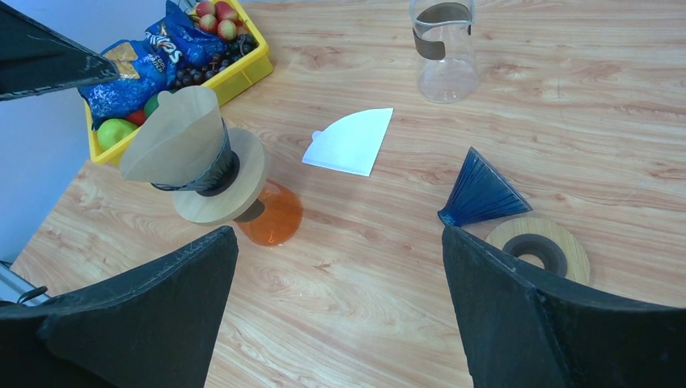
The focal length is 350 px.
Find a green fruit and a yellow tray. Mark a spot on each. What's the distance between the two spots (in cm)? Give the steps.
Green fruit: pixel (115, 128), depth ≈ 61.0 cm
Yellow tray: pixel (253, 68), depth ≈ 61.6 cm
Difference across the image ≈ 26.7 cm
Depth difference = 61.6 - 61.0 = 0.6 cm
Total distance = √(difference across the image² + depth difference²) = √(26.7² + 0.6²) = 26.7 cm
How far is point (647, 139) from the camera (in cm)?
39.2
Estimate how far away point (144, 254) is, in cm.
55.3
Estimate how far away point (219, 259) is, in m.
0.128
